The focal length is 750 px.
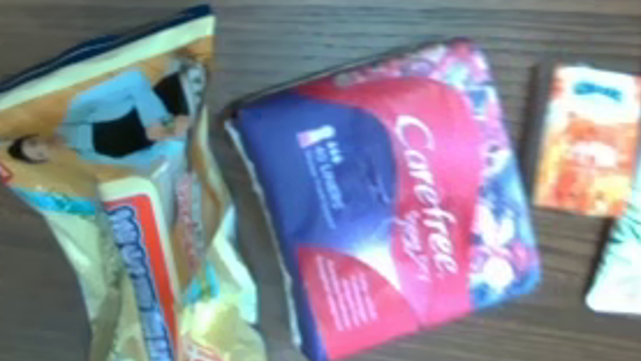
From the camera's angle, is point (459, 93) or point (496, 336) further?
point (496, 336)

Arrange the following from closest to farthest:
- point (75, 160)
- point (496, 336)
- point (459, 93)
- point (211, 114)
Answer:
point (75, 160)
point (459, 93)
point (211, 114)
point (496, 336)

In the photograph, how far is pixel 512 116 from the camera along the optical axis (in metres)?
0.413

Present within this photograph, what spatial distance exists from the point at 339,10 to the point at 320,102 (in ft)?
0.241

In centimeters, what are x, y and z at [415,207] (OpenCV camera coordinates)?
(4.4, 1.2, 35.1)

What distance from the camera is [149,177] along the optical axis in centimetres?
31.2

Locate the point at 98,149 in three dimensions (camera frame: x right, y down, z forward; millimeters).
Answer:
(-94, -13, 316)

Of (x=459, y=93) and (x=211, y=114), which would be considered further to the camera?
(x=211, y=114)

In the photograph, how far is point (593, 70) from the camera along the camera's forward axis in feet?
1.271

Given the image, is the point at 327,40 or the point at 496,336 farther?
the point at 496,336

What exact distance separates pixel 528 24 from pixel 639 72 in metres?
0.070

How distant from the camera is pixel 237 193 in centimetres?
39.9

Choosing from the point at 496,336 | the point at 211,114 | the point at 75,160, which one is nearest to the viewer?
the point at 75,160

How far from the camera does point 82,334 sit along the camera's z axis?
397mm

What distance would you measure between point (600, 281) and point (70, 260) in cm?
28.5

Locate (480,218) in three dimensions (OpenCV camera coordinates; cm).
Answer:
(7.5, 1.8, 35.7)

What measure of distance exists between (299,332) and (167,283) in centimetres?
7.6

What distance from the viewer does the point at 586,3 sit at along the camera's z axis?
0.410 meters

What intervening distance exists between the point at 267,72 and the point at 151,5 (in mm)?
68

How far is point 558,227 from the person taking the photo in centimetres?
42.6

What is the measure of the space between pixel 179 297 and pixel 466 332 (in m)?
0.176

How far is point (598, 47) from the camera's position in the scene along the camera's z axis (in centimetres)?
41.4

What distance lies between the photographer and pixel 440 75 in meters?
0.348
